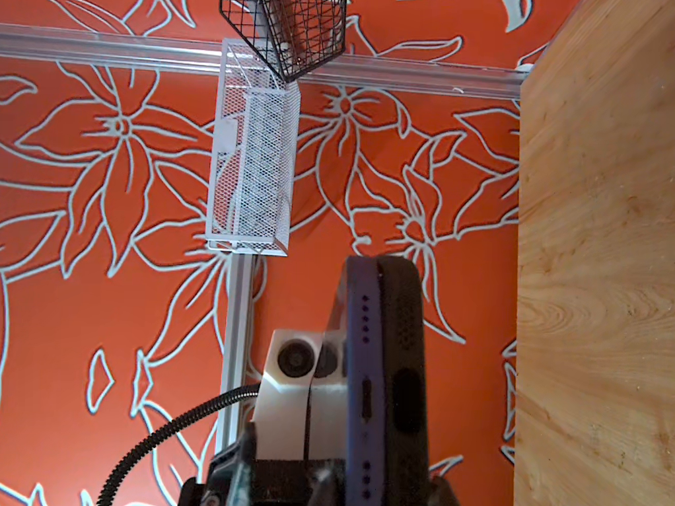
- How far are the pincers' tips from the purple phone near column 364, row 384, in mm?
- 31mm
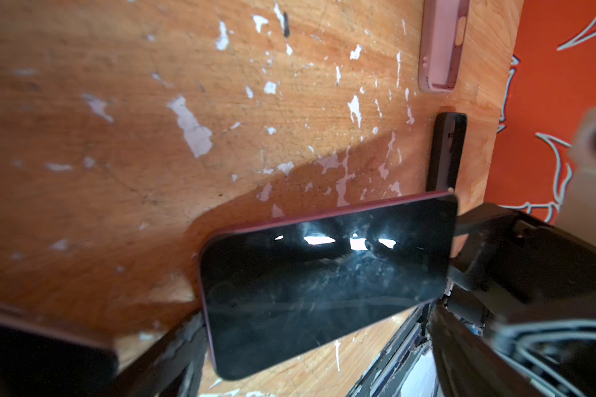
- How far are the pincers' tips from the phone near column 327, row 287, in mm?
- 22mm
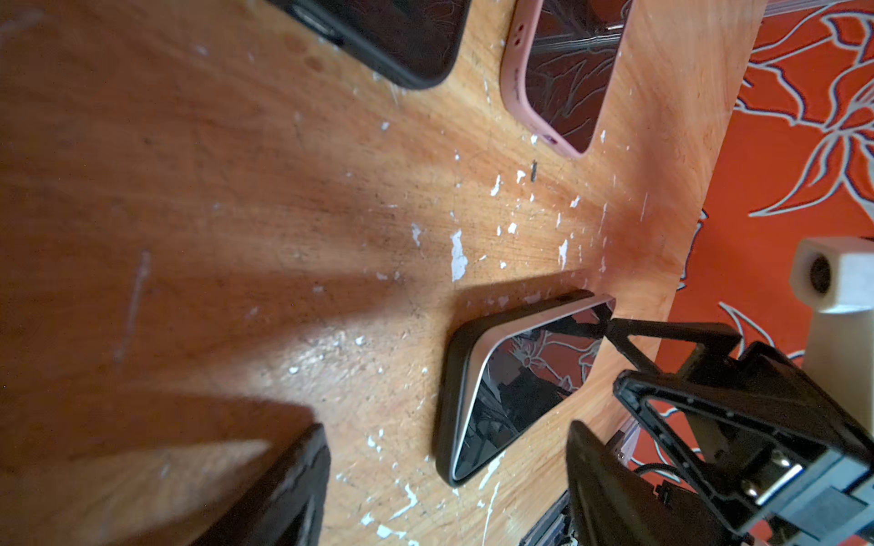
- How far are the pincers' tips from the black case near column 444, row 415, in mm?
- 39mm
